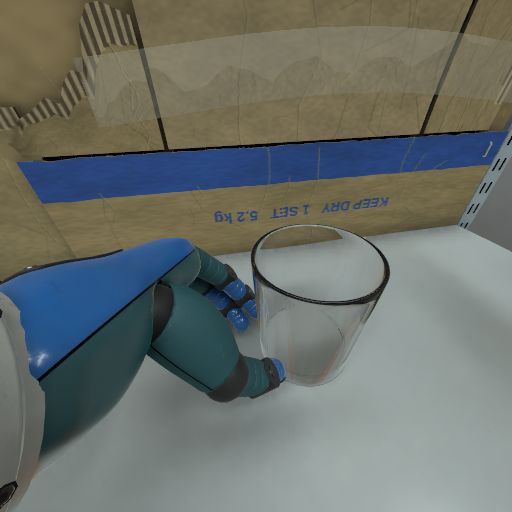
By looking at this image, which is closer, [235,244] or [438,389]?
[438,389]

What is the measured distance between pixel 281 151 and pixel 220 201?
0.086m

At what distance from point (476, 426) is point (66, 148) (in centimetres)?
37.6

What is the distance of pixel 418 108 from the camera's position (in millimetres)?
235

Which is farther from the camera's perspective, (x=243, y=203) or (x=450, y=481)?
(x=243, y=203)

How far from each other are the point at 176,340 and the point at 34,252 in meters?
0.285

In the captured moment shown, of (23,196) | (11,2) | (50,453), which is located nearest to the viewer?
(50,453)

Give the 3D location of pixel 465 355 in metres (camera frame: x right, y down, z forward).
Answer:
(0.166, 0.079, 0.173)

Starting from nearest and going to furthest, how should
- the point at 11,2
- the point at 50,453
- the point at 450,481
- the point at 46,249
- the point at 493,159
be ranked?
the point at 50,453
the point at 450,481
the point at 11,2
the point at 46,249
the point at 493,159

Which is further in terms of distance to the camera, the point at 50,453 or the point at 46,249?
the point at 46,249

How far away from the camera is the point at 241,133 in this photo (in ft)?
0.715

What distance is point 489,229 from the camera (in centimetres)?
131.5

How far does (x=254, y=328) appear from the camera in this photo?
0.199 metres

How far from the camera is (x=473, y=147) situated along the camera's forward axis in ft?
0.892

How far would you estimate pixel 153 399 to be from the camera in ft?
0.504

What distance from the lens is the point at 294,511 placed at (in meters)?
0.110

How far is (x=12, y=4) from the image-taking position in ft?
0.502

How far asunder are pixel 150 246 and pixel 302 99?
20.5 centimetres

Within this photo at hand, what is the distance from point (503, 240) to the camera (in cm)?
125.6

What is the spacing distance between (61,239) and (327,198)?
315mm

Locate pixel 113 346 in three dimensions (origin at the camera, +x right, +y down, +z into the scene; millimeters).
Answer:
(-36, 23, 56)

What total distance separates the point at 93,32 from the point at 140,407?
269 mm

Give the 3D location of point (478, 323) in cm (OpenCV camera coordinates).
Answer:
(20.0, 6.1, 19.7)
